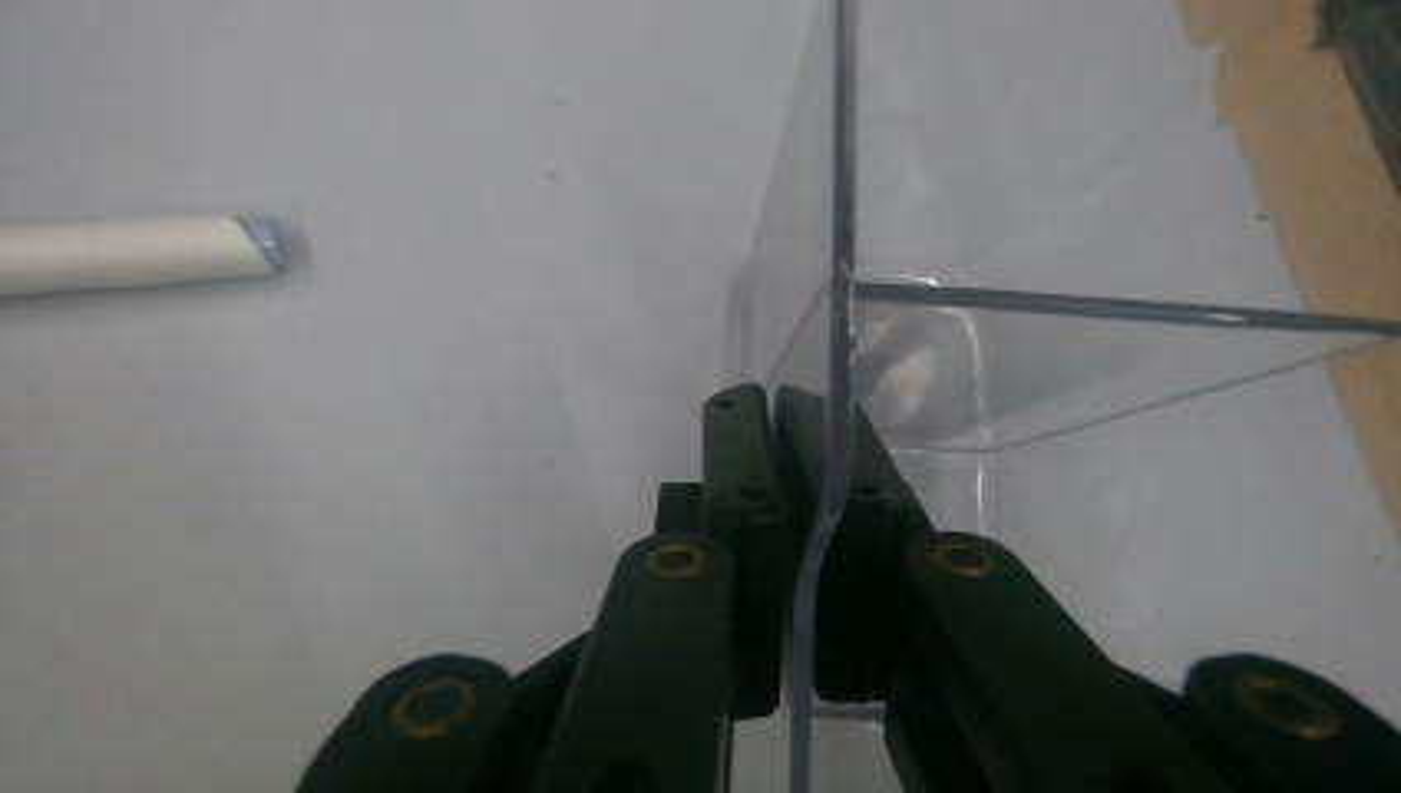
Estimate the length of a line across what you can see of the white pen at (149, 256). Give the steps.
Real size ≈ 1.2 cm
Edges: (147, 220), (151, 286)
Size in pixels = √((151 - 147)² + (286 - 220)²) = 66 px
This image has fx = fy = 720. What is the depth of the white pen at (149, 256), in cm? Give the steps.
Depth = focal length · real size / size in pixels = 720 · 1.2 / 66 = 13.1 cm
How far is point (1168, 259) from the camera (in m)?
0.214
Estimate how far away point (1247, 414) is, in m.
0.210
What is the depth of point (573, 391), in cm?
16.0
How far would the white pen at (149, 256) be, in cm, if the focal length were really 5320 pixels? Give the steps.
Depth = focal length · real size / size in pixels = 5320 · 1.2 / 66 = 96.7 cm
